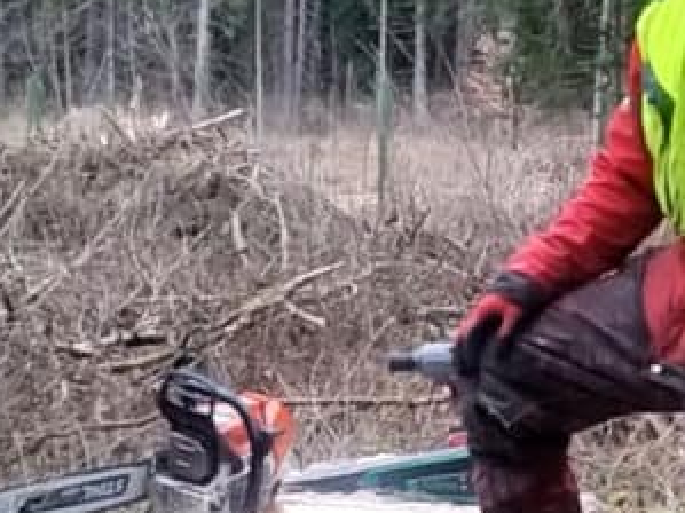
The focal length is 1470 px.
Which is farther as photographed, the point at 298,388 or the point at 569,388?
the point at 298,388

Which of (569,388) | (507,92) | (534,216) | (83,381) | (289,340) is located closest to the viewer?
(569,388)

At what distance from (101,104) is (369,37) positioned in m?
27.4

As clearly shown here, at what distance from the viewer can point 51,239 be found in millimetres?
7806

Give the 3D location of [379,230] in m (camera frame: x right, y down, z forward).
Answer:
(0.19, -0.14, 7.64)

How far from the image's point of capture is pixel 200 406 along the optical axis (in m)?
3.30

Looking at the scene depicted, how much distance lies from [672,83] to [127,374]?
336cm

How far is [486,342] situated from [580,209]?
0.33 m

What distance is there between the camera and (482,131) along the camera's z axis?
33.3 feet

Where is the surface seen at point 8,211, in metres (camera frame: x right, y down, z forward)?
(-1.57, -0.21, 7.07)

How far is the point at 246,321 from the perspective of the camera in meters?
6.23

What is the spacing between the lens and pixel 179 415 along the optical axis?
3.31 m

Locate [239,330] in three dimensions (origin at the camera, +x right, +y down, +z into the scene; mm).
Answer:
(-430, 315, 6239)

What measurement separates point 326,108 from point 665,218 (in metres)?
21.1

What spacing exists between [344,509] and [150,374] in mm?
2018

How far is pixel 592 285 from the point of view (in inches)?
115

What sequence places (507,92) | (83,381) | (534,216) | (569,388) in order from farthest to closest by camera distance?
1. (507,92)
2. (534,216)
3. (83,381)
4. (569,388)

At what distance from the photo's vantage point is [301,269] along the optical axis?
720 cm

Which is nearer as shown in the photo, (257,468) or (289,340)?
(257,468)

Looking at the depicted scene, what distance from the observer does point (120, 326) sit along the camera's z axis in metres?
6.01

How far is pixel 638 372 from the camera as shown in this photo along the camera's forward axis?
272 cm

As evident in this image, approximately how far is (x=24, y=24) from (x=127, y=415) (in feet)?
31.5
